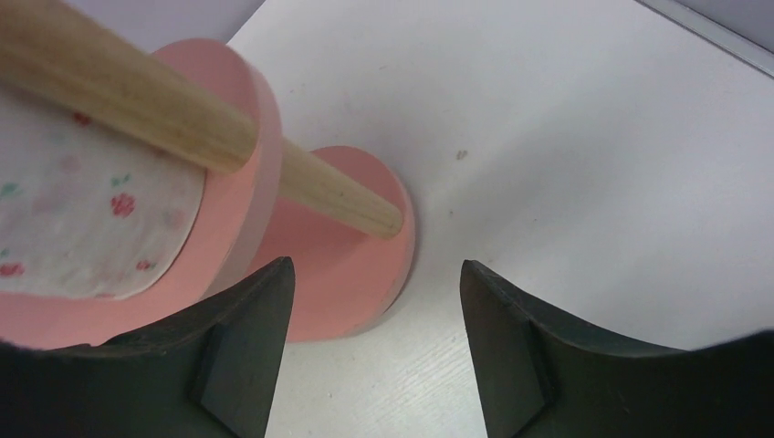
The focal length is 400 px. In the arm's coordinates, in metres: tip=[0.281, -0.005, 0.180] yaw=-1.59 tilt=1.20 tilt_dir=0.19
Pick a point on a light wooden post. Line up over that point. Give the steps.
Light wooden post: at (68, 59)
Going straight down, the gripper lands at: (487, 299)
Offset right in the picture ≈ -0.062 m
Offset up in the picture ≈ 0.056 m
Picture right, in the arm's axes = (cos(yaw), sin(yaw)) = (cos(-1.59), sin(-1.59)) = (-0.019, -1.000)
Picture up, in the arm's axes = (-sin(yaw), cos(yaw)) = (1.000, -0.019)
Move = offset right · picture right + offset up · picture up = -0.062 · (-0.019, -1.000) + 0.056 · (1.000, -0.019) = (0.057, 0.061) m
New position = tip + move = (0.281, -0.005) + (0.057, 0.061) = (0.338, 0.056) m
Length of the move = √(0.057² + 0.061²) = 0.083 m
Lined up before moving (within 0.02 m)? 0.083 ≥ 0.02, so no
